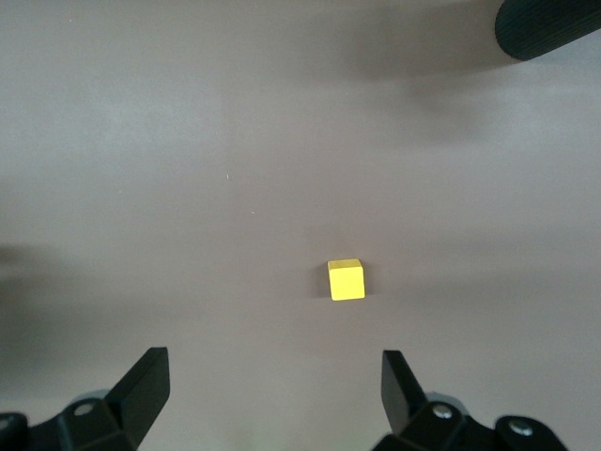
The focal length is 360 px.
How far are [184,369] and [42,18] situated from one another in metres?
0.590

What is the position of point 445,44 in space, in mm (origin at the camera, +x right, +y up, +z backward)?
(208, 266, -526)

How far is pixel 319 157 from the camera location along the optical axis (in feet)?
1.832

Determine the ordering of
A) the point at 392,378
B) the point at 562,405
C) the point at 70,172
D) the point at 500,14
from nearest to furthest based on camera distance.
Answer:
the point at 392,378 → the point at 500,14 → the point at 70,172 → the point at 562,405

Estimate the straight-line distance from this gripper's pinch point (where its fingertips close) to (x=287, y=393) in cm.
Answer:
51.9

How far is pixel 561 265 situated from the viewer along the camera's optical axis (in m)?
0.579

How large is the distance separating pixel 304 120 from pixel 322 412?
0.495 m

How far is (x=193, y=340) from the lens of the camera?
0.616 m

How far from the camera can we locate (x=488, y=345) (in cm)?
60.5

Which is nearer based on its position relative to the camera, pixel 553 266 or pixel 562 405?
pixel 553 266

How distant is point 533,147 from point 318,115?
13.04 inches

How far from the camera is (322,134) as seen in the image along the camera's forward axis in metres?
0.552

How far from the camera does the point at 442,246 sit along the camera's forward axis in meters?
0.578

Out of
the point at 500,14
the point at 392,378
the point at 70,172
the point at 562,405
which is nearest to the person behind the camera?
the point at 392,378

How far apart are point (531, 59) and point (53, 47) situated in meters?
0.709

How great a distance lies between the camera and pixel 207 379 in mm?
628

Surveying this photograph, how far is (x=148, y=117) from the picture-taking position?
55.4 cm

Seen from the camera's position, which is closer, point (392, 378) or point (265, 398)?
point (392, 378)

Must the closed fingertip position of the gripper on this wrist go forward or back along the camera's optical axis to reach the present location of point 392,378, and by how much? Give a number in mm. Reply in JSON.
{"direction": "back", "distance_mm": 34}

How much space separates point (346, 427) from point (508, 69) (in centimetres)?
63.9

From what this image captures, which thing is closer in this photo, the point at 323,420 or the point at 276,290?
the point at 276,290

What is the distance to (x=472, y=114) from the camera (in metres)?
0.542

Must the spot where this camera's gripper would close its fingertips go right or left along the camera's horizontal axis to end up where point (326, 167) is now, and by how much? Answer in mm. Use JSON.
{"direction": "right", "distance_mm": 47}

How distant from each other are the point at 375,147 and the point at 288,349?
360 mm

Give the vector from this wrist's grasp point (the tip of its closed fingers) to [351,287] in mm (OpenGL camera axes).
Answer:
(83, -29, -377)

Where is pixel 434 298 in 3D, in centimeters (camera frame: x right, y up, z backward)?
(21.5, -11.7, -59.3)

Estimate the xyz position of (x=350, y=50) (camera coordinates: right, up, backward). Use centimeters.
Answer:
(7.0, 25.9, -53.1)
